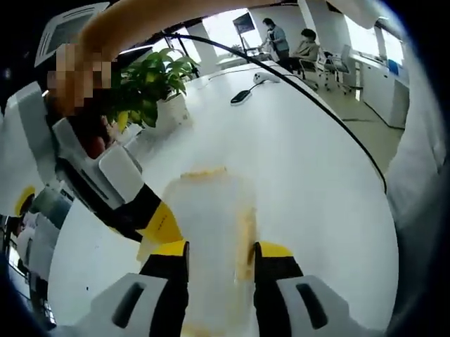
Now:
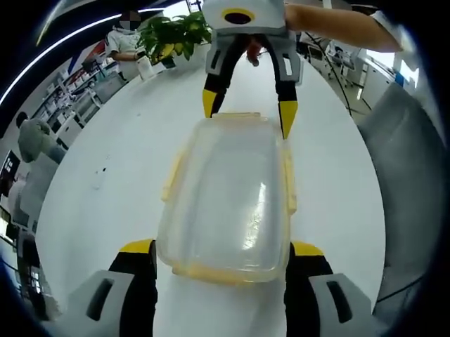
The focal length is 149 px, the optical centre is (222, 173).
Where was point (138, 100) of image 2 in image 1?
hidden
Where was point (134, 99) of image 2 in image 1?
hidden
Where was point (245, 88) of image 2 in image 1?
[222, 190]
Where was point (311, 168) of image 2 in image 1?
out of view
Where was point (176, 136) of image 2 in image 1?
hidden
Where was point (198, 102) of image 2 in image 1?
hidden
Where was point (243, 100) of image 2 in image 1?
[215, 230]
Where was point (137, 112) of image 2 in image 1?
hidden
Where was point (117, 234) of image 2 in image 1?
out of view
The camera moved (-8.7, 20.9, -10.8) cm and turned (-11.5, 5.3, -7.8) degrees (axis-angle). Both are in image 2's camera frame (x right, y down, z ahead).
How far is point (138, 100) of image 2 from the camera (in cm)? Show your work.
In image 1: hidden, so can't triangulate
Depth ≈ 47.4 cm
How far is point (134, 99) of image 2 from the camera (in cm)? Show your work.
In image 1: hidden, so can't triangulate
Depth ≈ 50.1 cm
